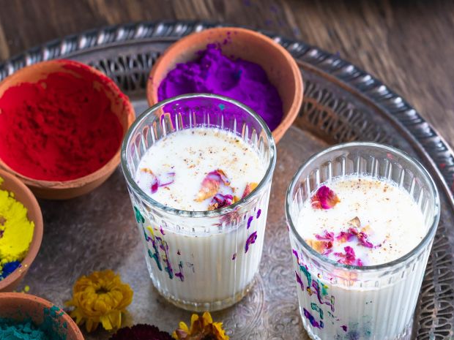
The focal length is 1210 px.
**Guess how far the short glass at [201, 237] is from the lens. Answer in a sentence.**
Measured from the camera, the short glass at [201, 237] is 57 cm away.

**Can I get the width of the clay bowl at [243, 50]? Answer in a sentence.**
Measured across, the clay bowl at [243, 50] comes to 8 cm.

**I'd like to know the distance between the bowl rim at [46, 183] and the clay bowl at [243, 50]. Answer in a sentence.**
The clay bowl at [243, 50] lies at a distance from the bowl rim at [46, 183] of about 14 cm.

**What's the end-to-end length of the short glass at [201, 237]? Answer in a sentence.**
Based on the photo, the length of the short glass at [201, 237] is estimated at 11 cm.

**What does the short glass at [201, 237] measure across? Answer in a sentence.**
The breadth of the short glass at [201, 237] is about 6 cm.

